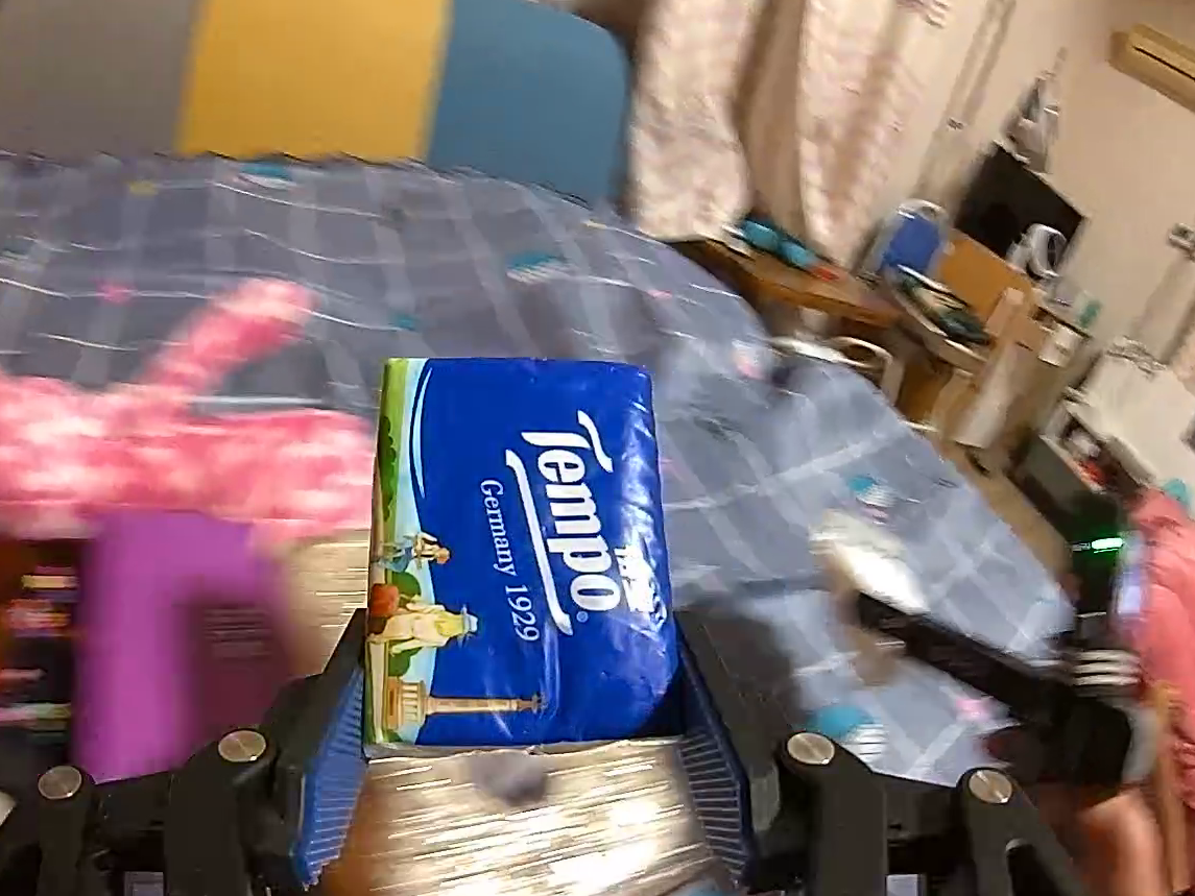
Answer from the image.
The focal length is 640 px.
- Looking at this photo, is the glittery gold box or the blue Tempo tissue pack farther from where the picture was taken? Answer in JSON.
- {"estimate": "glittery gold box"}
- In the actual world, the glittery gold box at (529,850) is how far from the blue Tempo tissue pack at (524,548) in centimetres? Answer in JSON.
- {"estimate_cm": 12.0}
- Give me the width of the blue Tempo tissue pack, please. I need it in centimetres. Answer in JSON.
- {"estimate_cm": 5.0}
